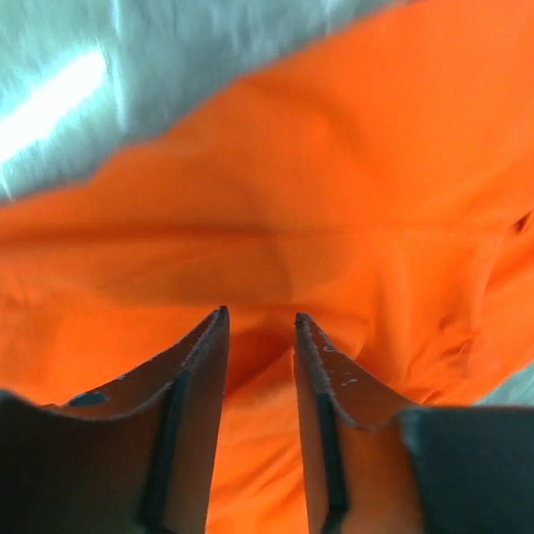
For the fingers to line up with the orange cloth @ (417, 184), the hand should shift 6.2 centimetres to the right.
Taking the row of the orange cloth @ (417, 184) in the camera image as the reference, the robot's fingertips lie below it.
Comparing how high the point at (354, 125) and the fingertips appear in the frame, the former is higher.
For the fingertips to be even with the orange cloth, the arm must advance 5.9 centimetres.
